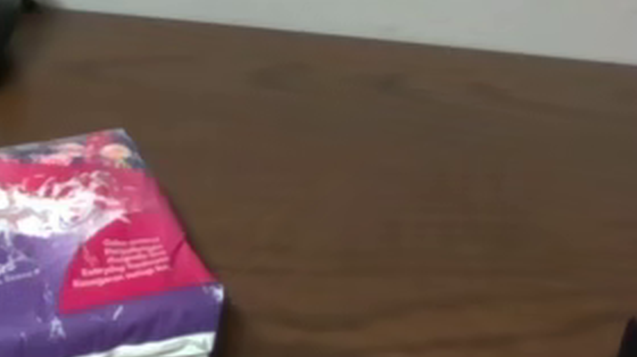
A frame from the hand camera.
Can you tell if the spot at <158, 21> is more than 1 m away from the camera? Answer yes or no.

no

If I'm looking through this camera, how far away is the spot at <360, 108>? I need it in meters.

0.517 m

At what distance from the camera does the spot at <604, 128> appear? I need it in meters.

0.541 m

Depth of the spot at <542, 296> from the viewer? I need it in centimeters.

38.4 cm

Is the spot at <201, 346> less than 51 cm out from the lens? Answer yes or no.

yes

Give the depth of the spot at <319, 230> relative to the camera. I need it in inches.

15.7 in

